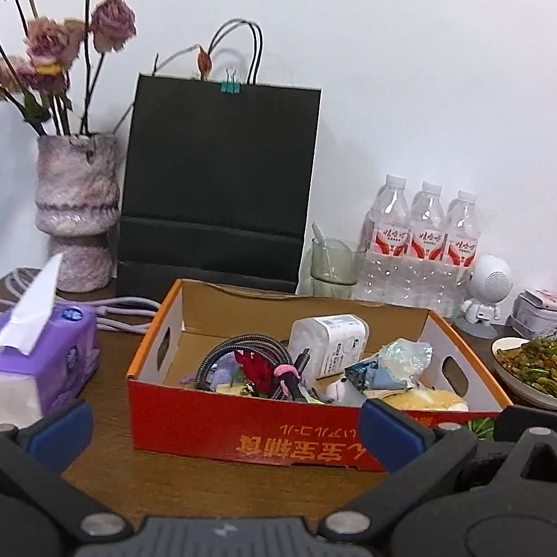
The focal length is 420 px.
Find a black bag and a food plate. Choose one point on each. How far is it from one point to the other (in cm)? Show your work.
Black bag: at (221, 181), depth ~ 54.4 cm
Food plate: at (542, 372), depth ~ 41.6 cm
Difference in the image plane ~ 48.1 cm
Depth difference = 54.4 - 41.6 = 12.8 cm
Distance = sqrt(difference in the image plane**2 + depth difference**2) = sqrt(48.1**2 + 12.8**2) = 49.8 cm
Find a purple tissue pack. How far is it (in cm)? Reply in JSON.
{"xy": [27, 366], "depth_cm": 30.0}
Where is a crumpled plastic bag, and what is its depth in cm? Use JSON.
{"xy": [402, 357], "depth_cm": 42.0}
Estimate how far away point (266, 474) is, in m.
0.316
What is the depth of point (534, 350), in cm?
46.5
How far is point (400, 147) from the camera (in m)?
0.599
